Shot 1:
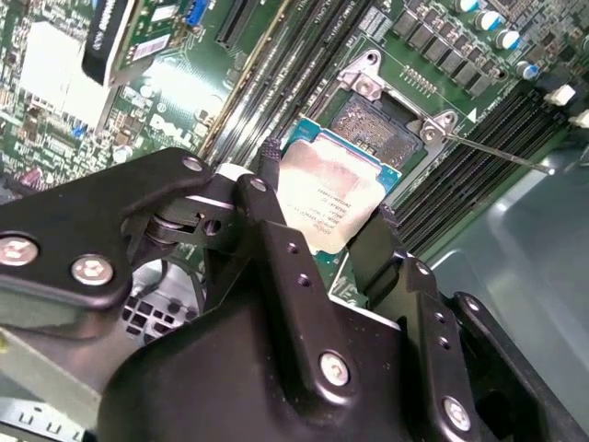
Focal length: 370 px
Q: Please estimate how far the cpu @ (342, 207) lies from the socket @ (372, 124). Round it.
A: about 0.08 meters
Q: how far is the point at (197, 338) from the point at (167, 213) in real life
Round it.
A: about 0.05 meters
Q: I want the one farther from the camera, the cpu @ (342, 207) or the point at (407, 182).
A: the point at (407, 182)
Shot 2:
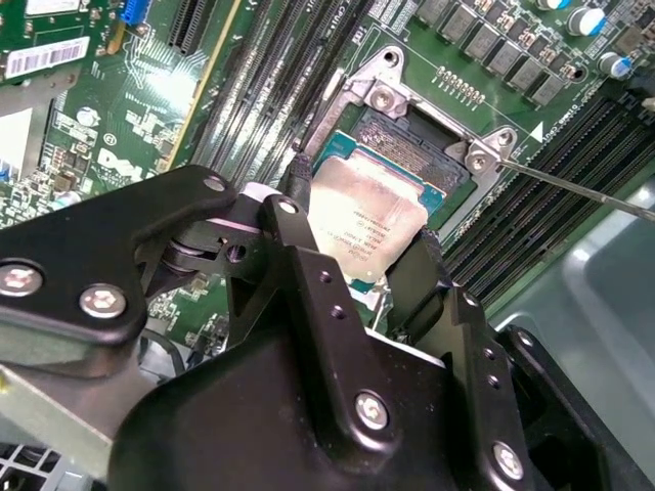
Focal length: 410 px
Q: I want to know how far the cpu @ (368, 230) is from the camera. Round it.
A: about 0.15 meters
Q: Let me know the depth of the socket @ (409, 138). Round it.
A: about 0.16 meters
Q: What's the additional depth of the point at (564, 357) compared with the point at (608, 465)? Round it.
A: about 0.09 meters
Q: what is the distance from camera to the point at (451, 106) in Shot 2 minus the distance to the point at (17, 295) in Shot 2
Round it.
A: about 0.10 meters
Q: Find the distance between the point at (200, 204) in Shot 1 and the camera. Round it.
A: about 0.10 meters
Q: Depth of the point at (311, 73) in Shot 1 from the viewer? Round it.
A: about 0.19 meters
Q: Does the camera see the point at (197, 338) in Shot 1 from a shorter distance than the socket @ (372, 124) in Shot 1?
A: yep
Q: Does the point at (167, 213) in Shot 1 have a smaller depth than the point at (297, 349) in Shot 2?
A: nope
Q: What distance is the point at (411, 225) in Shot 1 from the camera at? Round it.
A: about 0.24 meters
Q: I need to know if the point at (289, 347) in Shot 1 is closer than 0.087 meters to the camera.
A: yep
